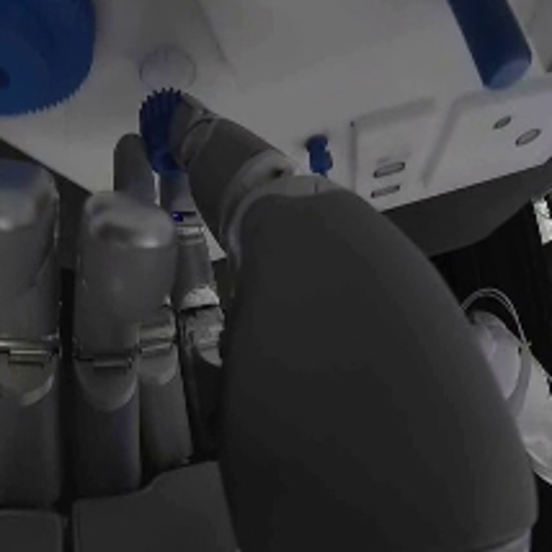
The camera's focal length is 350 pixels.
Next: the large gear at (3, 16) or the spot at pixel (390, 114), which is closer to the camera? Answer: That's the large gear at (3, 16).
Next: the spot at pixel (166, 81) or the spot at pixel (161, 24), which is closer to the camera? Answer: That's the spot at pixel (161, 24).
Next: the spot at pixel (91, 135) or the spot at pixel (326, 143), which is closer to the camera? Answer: That's the spot at pixel (91, 135).
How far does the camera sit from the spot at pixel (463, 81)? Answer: 0.166 metres, roughly.
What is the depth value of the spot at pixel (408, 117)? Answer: Roughly 0.181 metres.
